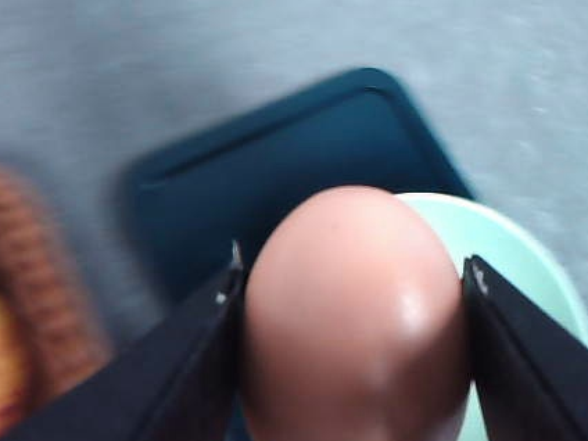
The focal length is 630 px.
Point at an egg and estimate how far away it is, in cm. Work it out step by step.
Position in the image: (357, 350)
Edges: (244, 323), (465, 323)
Span in pixels = 465 − 244 = 221 px
Actual span ≈ 3.9 cm
Distance = focal length × actual span ÷ span in pixels = 630 × 3.9 ÷ 221 = 11.1 cm
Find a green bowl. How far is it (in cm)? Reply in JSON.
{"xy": [470, 226], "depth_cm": 28.7}
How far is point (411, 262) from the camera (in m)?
0.110
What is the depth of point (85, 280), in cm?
29.2
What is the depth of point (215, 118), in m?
0.342
